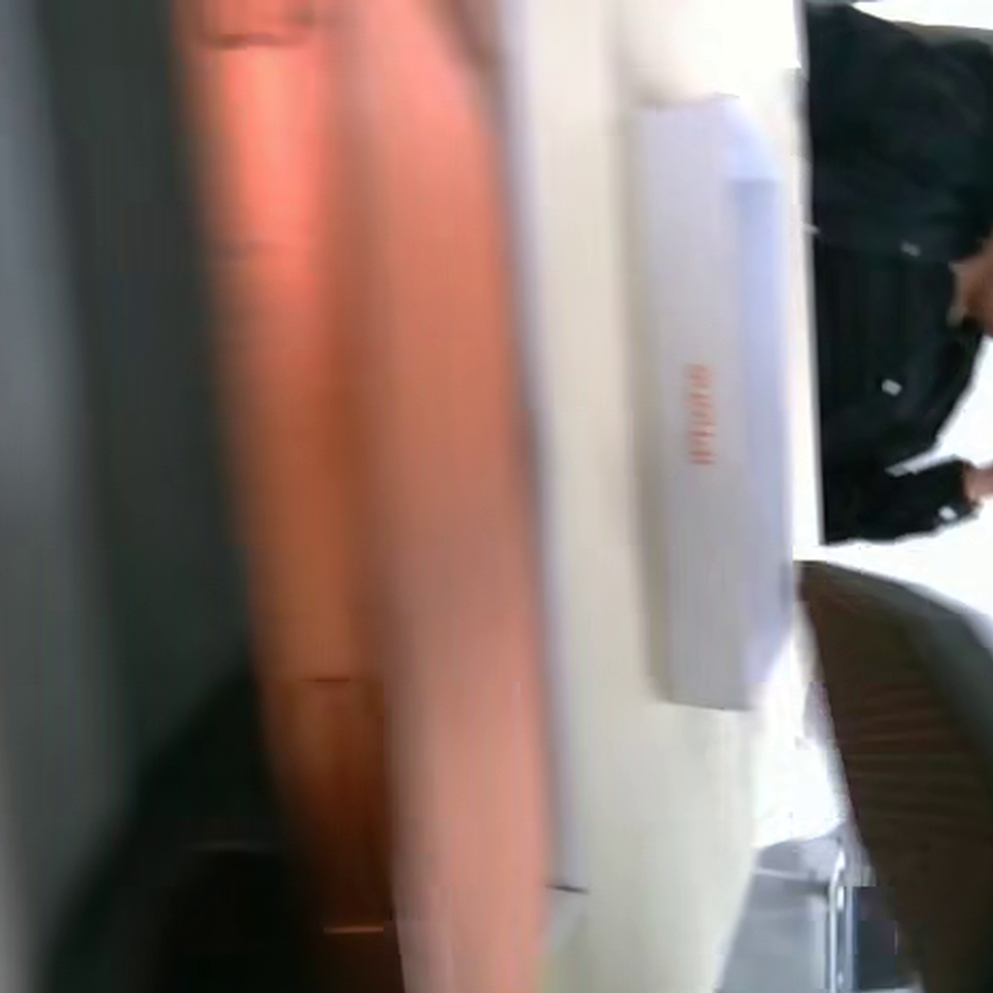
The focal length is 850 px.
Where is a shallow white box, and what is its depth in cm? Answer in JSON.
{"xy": [706, 175], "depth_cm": 23.3}
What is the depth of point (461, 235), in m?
0.125
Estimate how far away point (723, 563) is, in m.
0.245
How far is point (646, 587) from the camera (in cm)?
24.7
